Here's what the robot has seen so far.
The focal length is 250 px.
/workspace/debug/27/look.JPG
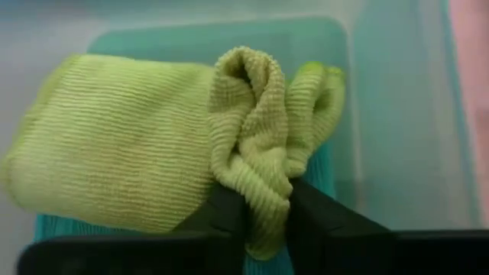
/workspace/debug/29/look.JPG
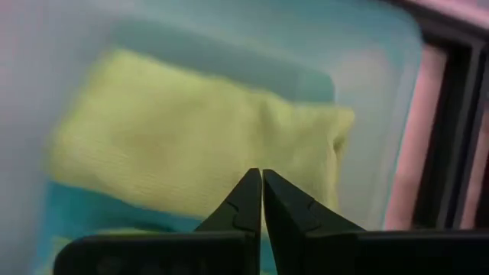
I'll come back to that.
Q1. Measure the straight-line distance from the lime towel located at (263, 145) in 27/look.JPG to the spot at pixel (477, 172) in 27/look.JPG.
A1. 109 millimetres

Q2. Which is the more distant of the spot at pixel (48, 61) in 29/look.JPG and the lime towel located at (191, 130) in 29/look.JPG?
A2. The spot at pixel (48, 61) in 29/look.JPG

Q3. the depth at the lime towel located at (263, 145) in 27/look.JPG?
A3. 88 millimetres

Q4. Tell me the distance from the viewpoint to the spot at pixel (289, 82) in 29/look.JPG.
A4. 183 millimetres

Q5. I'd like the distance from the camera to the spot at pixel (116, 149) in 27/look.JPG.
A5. 98 millimetres

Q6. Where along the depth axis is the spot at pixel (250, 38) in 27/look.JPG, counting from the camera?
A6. 149 millimetres

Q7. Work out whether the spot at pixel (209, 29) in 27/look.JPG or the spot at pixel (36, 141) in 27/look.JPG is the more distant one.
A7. The spot at pixel (209, 29) in 27/look.JPG

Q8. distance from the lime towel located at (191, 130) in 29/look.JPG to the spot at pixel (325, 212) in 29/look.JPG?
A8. 91 millimetres

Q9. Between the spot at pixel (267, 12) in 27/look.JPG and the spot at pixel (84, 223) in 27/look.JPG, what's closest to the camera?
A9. The spot at pixel (84, 223) in 27/look.JPG

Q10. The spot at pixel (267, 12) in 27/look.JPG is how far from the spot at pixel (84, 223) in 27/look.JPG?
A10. 153 millimetres

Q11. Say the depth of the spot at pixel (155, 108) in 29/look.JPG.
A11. 136 millimetres

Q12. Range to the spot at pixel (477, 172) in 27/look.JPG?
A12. 117 millimetres

